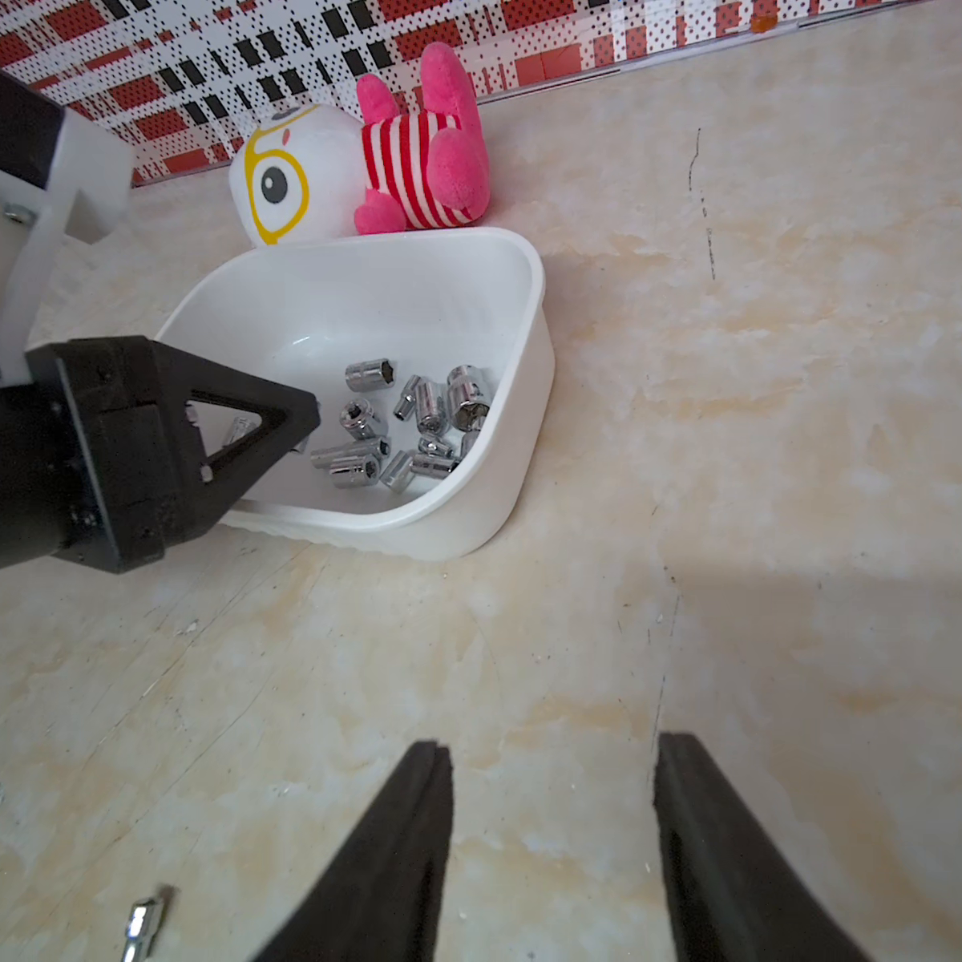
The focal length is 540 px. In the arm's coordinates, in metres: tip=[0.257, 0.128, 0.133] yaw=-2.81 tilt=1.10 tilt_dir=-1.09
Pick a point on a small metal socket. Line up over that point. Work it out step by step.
Small metal socket: at (367, 375)
Where the gripper would land: (644, 834)
Error right in the picture ≈ -0.146 m
Error up in the picture ≈ 0.228 m
Picture right, in the arm's axes = (cos(yaw), sin(yaw)) = (cos(-2.81), sin(-2.81)) = (-0.946, -0.326)
Picture up, in the arm's axes = (-sin(yaw), cos(yaw)) = (0.326, -0.946)
Move = error right · picture right + error up · picture up = -0.146 · (-0.946, -0.326) + 0.228 · (0.326, -0.946) = (0.212, -0.168) m
Target = tip + move = (0.257, 0.128) + (0.212, -0.168) = (0.469, -0.040) m
Distance to move = √(0.212² + (-0.168)²) = 0.270 m
Already lined up (within 0.02 m)? 0.270 ≥ 0.02, so no
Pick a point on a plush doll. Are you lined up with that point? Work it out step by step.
Plush doll: at (329, 175)
Where the gripper would land: (644, 834)
Error right in the picture ≈ -0.167 m
Error up in the picture ≈ 0.354 m
Picture right, in the arm's axes = (cos(yaw), sin(yaw)) = (cos(-2.81), sin(-2.81)) = (-0.946, -0.326)
Picture up, in the arm's axes = (-sin(yaw), cos(yaw)) = (0.326, -0.946)
Move = error right · picture right + error up · picture up = -0.167 · (-0.946, -0.326) + 0.354 · (0.326, -0.946) = (0.273, -0.280) m
Target = tip + move = (0.257, 0.128) + (0.273, -0.280) = (0.530, -0.152) m
Distance to move = √(0.273² + (-0.280)²) = 0.391 m
Lined up (within 0.02 m)? 0.391 ≥ 0.02, so no
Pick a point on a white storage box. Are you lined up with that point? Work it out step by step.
White storage box: at (426, 298)
Where the gripper would land: (644, 834)
Error right in the picture ≈ -0.100 m
Error up in the picture ≈ 0.257 m
Picture right, in the arm's axes = (cos(yaw), sin(yaw)) = (cos(-2.81), sin(-2.81)) = (-0.946, -0.326)
Picture up, in the arm's axes = (-sin(yaw), cos(yaw)) = (0.326, -0.946)
Move = error right · picture right + error up · picture up = -0.100 · (-0.946, -0.326) + 0.257 · (0.326, -0.946) = (0.178, -0.211) m
Target = tip + move = (0.257, 0.128) + (0.178, -0.211) = (0.435, -0.083) m
Distance to move = √(0.178² + (-0.211)²) = 0.276 m
Lined up (within 0.02 m)? 0.276 ≥ 0.02, so no
